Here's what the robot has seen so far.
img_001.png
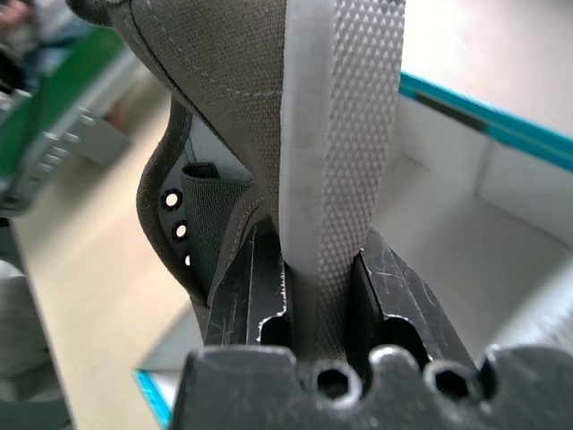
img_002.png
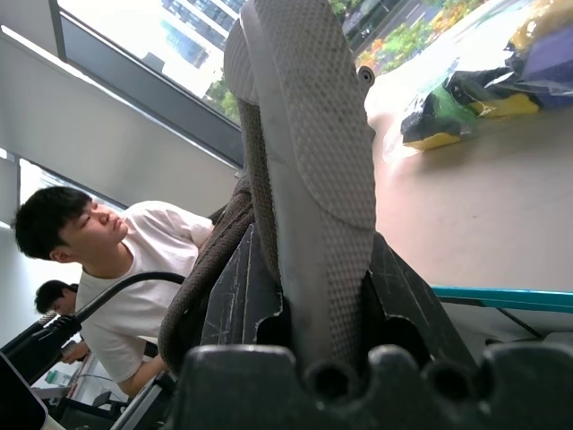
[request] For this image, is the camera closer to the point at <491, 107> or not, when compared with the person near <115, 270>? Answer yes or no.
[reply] Yes
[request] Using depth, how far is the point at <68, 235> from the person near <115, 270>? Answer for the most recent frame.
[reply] Around 15.7 centimetres
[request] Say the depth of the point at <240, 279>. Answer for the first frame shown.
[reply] Around 6.4 centimetres
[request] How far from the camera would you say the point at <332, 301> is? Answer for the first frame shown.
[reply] Around 6.9 centimetres
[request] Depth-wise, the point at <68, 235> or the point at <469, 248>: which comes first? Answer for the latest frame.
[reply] The point at <469, 248>
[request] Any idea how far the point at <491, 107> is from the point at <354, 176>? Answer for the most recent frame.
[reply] Around 38.0 centimetres
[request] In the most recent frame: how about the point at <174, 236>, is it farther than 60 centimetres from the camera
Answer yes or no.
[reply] Yes
